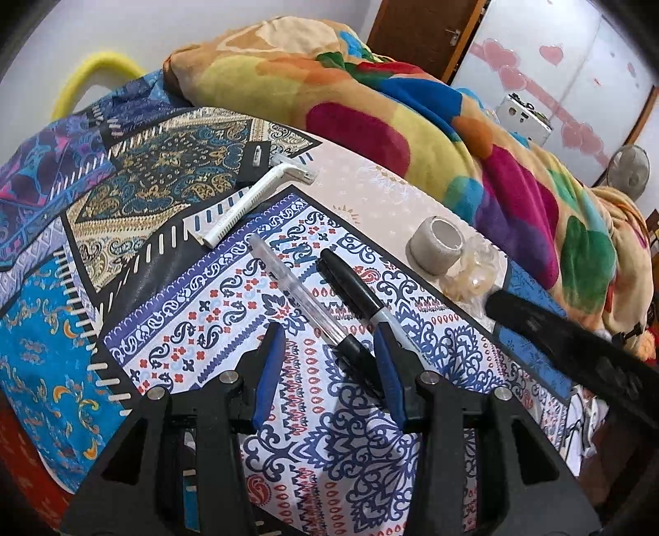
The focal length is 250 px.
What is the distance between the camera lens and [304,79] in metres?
0.255

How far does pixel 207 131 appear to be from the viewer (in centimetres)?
21.7

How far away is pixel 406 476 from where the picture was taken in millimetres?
92

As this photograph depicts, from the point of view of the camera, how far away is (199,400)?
0.062m

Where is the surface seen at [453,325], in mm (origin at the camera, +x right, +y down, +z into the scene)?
(81, 39, 149)

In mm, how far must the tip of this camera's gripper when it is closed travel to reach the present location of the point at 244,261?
63

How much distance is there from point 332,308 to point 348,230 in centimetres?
6.0

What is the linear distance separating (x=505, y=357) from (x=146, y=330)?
229 mm

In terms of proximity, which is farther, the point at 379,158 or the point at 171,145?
the point at 379,158

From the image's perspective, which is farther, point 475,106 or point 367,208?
point 475,106

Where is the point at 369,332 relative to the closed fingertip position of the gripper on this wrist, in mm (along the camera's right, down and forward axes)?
(22, 2, 4)

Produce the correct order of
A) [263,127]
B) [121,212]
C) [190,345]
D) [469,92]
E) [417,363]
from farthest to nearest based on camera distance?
[469,92], [263,127], [121,212], [190,345], [417,363]

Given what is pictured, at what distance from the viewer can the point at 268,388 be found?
3.20 inches

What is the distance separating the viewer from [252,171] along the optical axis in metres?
0.185

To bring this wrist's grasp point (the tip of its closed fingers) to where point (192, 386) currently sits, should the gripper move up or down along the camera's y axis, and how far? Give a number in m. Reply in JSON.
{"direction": "down", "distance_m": 0.022}

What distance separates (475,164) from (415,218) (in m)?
0.153

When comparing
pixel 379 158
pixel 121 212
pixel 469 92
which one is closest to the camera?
pixel 121 212

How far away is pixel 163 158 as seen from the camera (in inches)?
7.13

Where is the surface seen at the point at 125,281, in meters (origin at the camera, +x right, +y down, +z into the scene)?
(-0.122, 0.009, 0.113)

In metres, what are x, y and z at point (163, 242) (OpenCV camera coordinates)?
(-0.104, -0.015, 0.133)

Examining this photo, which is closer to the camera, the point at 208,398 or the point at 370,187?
the point at 208,398

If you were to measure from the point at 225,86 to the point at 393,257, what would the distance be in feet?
1.099

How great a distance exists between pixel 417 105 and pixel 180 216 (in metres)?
0.329

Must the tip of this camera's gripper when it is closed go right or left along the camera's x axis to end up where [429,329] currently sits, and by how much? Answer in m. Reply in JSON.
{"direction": "right", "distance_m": 0.061}

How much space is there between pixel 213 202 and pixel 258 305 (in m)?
0.085

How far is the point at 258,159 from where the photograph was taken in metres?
0.197

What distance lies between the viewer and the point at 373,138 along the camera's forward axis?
256 millimetres
